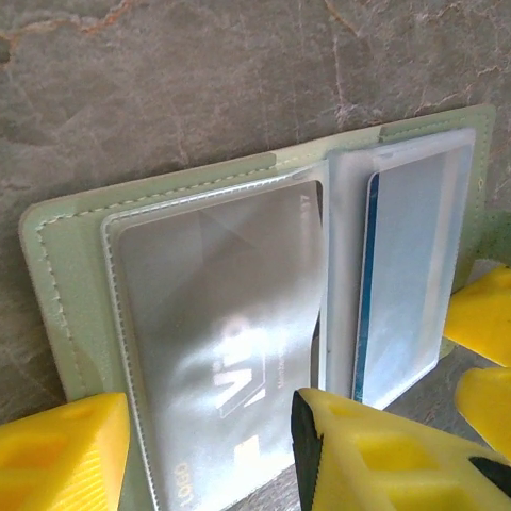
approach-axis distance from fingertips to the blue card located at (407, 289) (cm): 6
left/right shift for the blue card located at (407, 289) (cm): 7 to the right
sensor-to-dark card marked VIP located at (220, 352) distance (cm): 10
